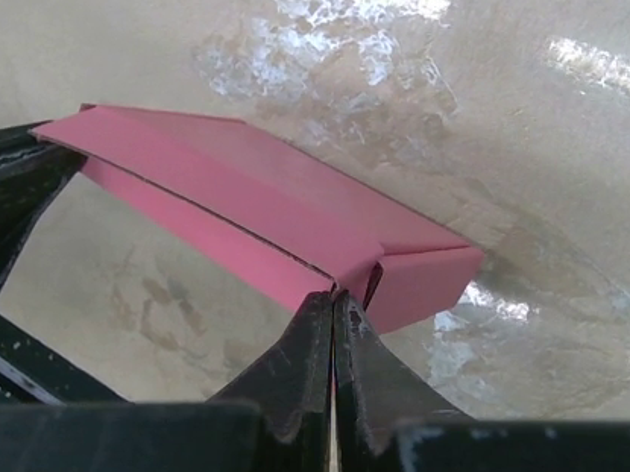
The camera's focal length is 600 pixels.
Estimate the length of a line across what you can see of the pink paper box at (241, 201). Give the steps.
Actual size ≈ 14.2 cm
Edge pixels: (78, 114), (443, 309)
Size in pixels = sqrt((443 - 78)^2 + (309 - 114)^2) = 414 px
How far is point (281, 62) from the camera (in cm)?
26.2
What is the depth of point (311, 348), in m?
0.104
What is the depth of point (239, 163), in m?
0.185
